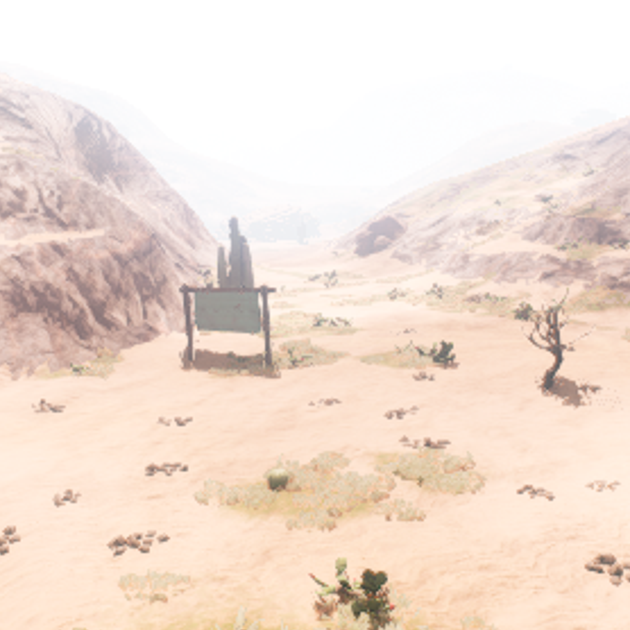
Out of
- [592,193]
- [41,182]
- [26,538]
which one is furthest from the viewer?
[592,193]

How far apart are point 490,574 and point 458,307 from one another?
69.7 feet

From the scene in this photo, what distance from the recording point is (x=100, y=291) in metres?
24.0

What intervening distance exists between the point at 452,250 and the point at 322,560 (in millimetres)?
34580

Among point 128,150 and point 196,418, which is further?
point 128,150

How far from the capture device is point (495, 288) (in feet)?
105

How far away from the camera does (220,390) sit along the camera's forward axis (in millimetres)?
18039

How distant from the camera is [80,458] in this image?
43.9 feet

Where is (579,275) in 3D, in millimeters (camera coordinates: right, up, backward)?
(10233, 1772, -29404)

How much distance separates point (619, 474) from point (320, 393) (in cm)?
716

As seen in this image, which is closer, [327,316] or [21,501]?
[21,501]

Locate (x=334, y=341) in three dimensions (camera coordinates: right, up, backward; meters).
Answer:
(0.53, -0.68, -23.78)

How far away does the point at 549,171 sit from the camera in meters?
52.7

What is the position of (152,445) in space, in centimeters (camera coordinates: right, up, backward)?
(-310, -235, -1396)

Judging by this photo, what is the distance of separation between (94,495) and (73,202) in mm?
17478

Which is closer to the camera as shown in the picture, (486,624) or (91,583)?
(486,624)

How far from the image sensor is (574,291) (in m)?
28.4

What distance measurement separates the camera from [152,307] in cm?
2597

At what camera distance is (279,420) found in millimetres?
15381

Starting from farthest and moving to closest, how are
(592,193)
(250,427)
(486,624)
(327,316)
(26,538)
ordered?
(592,193) → (327,316) → (250,427) → (26,538) → (486,624)

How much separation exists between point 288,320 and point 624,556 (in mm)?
19849

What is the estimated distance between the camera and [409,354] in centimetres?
2077

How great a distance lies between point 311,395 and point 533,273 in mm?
17493
